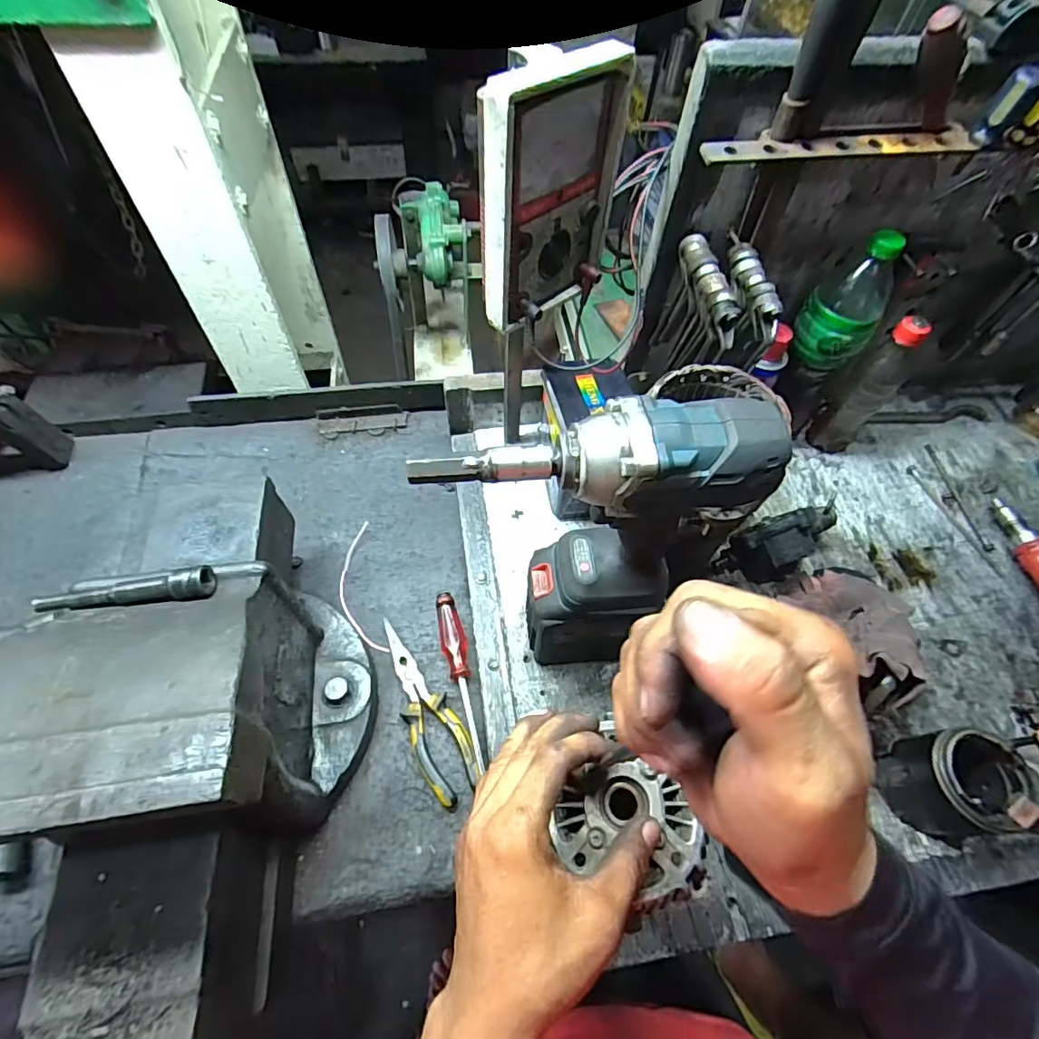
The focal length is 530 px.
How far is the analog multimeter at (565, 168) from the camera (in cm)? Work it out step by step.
Edge pixels: (539, 46), (547, 300)
True size across the view ~ 19.8 cm
Size in the image = sqrt((547 - 539)**2 + (300 - 46)**2) = 254 px
Depth = focal length * true size / size in the image = 530 * 19.8 / 254 = 41.3 cm
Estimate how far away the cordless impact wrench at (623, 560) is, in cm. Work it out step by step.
Edge pixels: (407, 476), (789, 415)
True size across the view ~ 28.8 cm
Size in the image = sqrt((789 - 407)**2 + (476 - 415)**2) = 387 px
Depth = focal length * true size / size in the image = 530 * 28.8 / 387 = 39.4 cm
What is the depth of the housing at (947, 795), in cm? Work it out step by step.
Edge pixels: (876, 787), (1038, 787)
True size across the view ~ 14.1 cm
Size in the image = 1038 - 876 = 162 px
Depth = focal length * true size / size in the image = 530 * 14.1 / 162 = 46.1 cm
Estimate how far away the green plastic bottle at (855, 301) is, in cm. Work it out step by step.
Edge pixels: (903, 233), (803, 366)
True size across the view ~ 17.6 cm
Size in the image = sqrt((903 - 803)**2 + (366 - 233)**2) = 166 px
Depth = focal length * true size / size in the image = 530 * 17.6 / 166 = 56.2 cm
